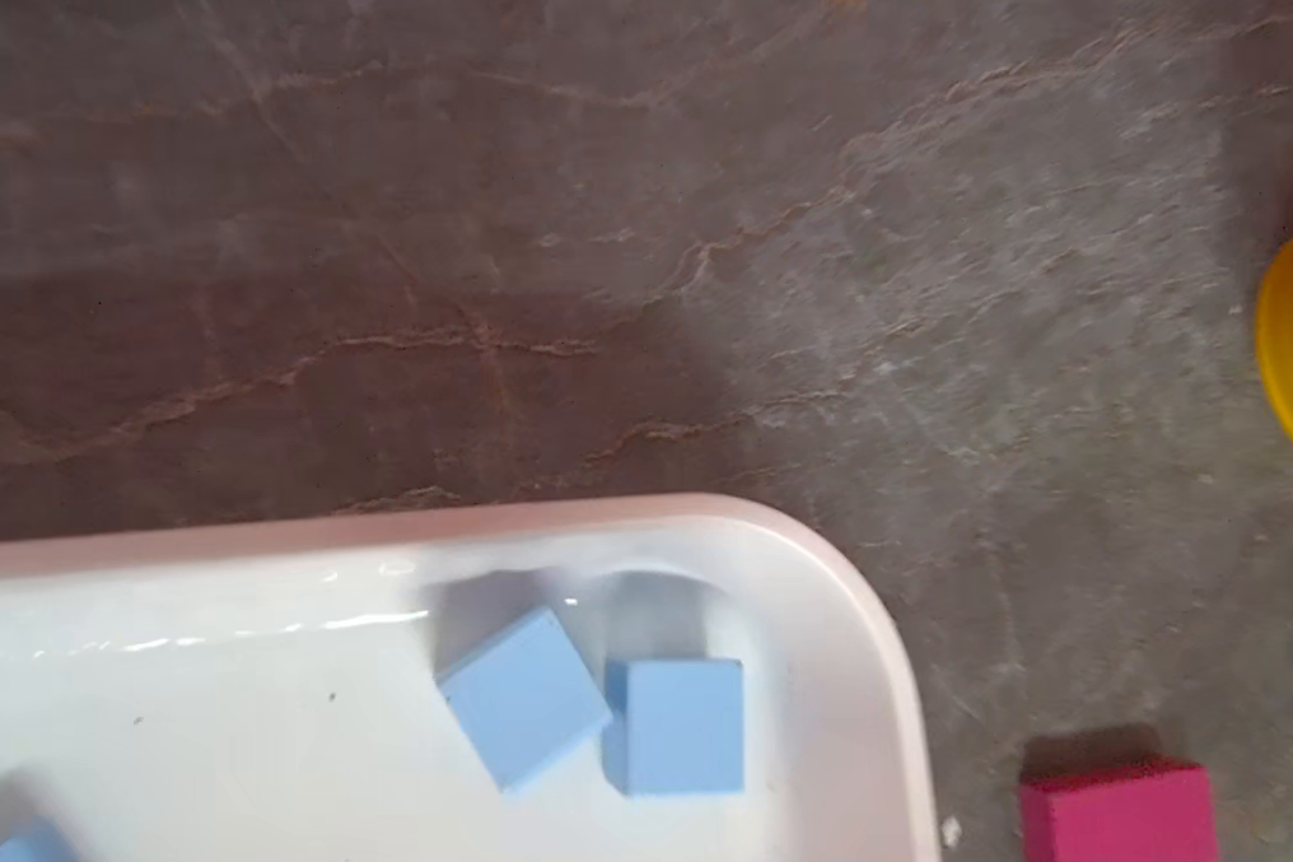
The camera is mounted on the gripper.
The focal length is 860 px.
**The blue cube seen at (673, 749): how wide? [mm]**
31 mm

